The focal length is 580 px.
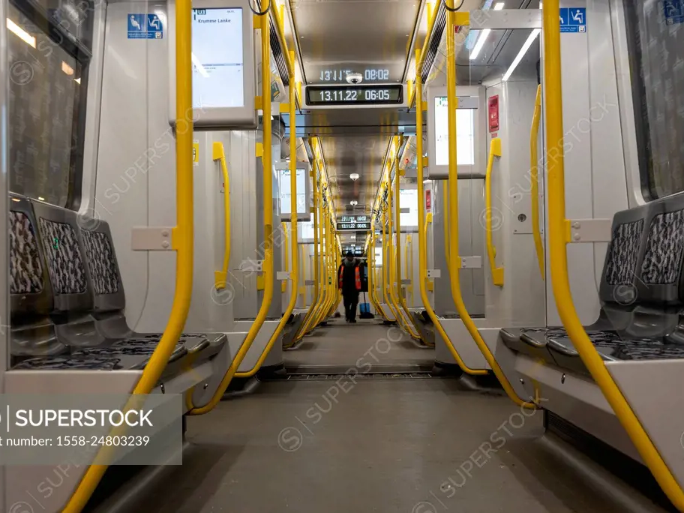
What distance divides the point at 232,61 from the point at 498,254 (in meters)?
2.53

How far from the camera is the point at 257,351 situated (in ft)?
14.4

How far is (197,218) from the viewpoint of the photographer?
148 inches

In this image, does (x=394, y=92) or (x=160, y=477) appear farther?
(x=394, y=92)

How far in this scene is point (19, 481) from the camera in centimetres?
167

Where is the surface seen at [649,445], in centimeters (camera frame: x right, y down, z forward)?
(88, 54, 164)

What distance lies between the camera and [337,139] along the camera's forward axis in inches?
330

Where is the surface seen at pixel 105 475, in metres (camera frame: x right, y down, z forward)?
(-0.92, 0.86, 2.26)

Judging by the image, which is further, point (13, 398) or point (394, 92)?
point (394, 92)

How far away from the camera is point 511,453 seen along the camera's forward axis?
9.01 feet

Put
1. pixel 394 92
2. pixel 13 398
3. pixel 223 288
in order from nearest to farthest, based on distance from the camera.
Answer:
pixel 13 398 → pixel 223 288 → pixel 394 92

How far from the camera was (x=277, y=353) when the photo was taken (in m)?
5.05

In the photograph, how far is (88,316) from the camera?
273 cm

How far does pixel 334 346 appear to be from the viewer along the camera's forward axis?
7766 millimetres

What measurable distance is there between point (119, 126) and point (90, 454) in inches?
81.9

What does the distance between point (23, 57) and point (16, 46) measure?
0.12 m

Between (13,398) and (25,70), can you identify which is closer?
(13,398)

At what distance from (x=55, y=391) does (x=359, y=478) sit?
1269mm

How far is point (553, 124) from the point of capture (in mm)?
1777

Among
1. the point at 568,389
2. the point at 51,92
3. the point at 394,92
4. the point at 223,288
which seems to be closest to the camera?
the point at 568,389

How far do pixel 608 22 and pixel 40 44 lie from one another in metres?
2.99

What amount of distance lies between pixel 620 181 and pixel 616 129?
295 mm

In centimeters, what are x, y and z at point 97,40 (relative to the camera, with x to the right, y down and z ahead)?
(-134, -118, 317)
